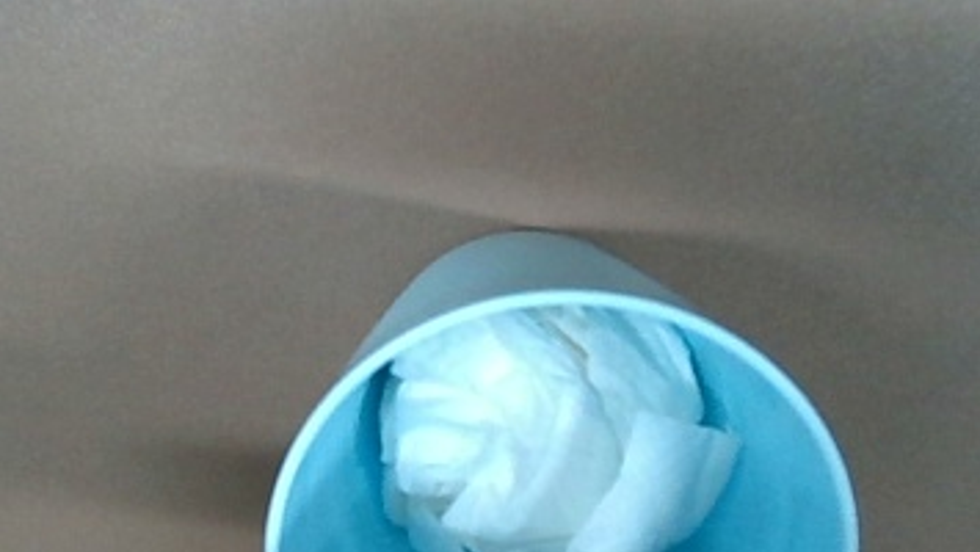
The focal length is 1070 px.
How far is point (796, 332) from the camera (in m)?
0.21
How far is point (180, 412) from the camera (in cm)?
22.6
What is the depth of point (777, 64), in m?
0.20
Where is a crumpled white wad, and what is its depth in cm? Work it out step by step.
Pixel: (556, 445)
Edge pixels: (382, 489), (704, 412)
Apparent size = √((704 − 382)² + (489 − 412)²) = 331 px
Real size ≈ 5.5 cm
Distance from the camera = focal length × real size / apparent size = 1070 × 5.5 / 331 = 17.8 cm
